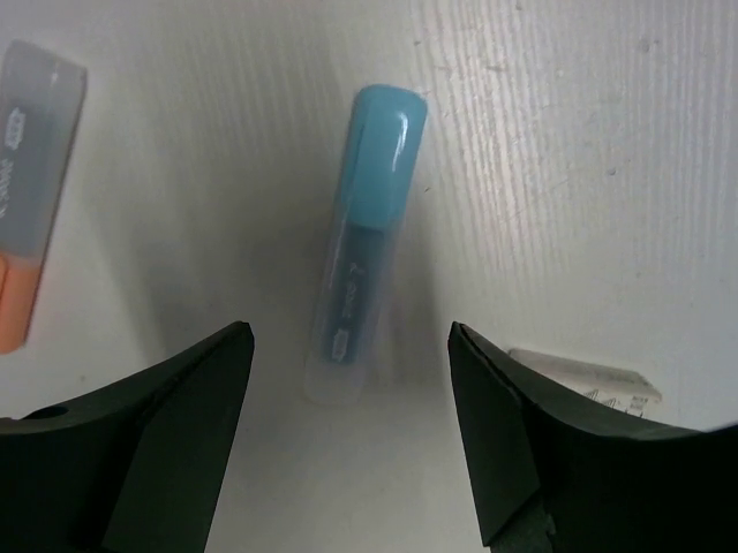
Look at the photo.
[INFO] longest side of the blue pen near (388, 120): 12.6cm
[INFO] camera depth of the orange pen near (42, 86): 15.6cm
[INFO] the blue pen near (388, 120) aperture needed: 2.4cm
